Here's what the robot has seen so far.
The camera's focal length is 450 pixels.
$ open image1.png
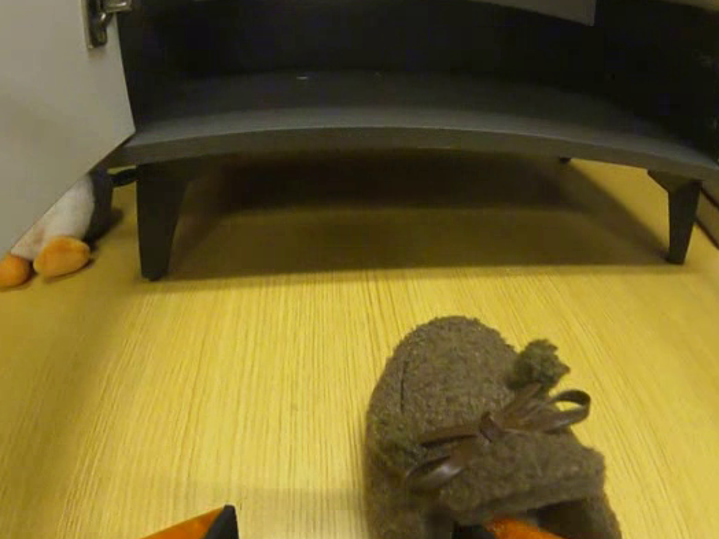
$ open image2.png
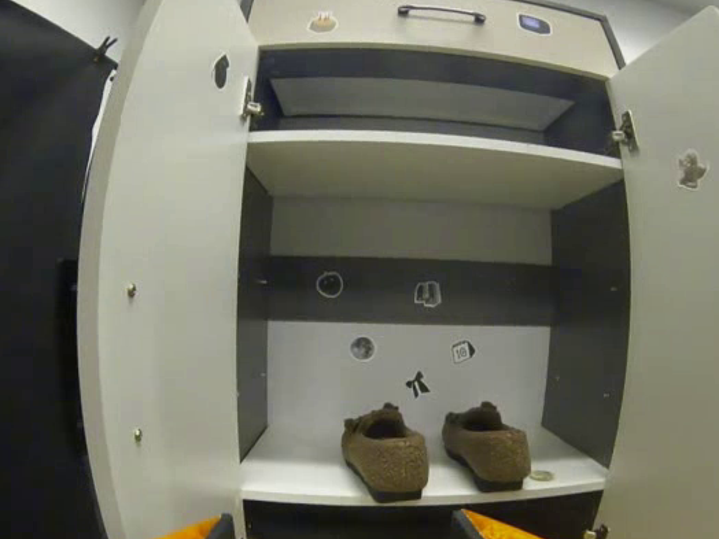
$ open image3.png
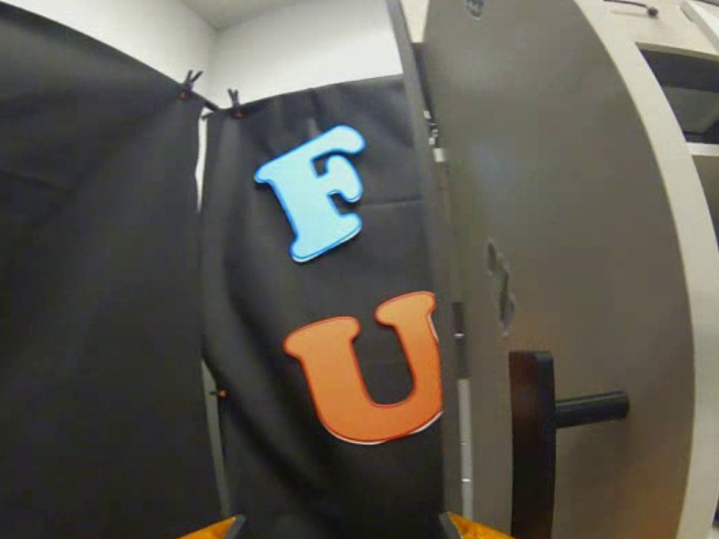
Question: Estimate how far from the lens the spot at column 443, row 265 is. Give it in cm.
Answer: 34.0 centimeters.

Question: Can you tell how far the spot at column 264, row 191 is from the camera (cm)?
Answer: 104.6 centimeters.

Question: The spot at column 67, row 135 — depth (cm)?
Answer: 64.4 centimeters.

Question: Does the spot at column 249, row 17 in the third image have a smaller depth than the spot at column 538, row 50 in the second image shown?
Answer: No.

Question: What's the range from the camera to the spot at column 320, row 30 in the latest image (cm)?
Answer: 154.4 centimeters.

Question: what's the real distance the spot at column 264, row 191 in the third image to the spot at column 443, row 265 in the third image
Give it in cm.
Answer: 79.6 centimeters.

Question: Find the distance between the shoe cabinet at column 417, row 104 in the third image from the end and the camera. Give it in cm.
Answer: 33.7 centimeters.

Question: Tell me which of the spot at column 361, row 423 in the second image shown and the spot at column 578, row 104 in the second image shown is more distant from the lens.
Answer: The spot at column 578, row 104 in the second image shown.

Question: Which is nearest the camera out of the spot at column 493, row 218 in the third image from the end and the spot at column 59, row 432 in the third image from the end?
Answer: The spot at column 59, row 432 in the third image from the end.

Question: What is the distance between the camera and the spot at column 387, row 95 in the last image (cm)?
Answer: 104.0 centimeters.

